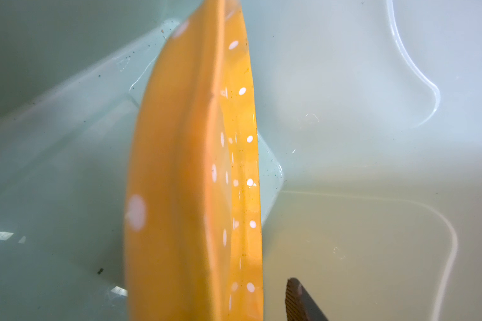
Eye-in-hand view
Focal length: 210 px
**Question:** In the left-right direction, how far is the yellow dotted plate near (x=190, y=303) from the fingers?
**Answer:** 0.4 in to the left

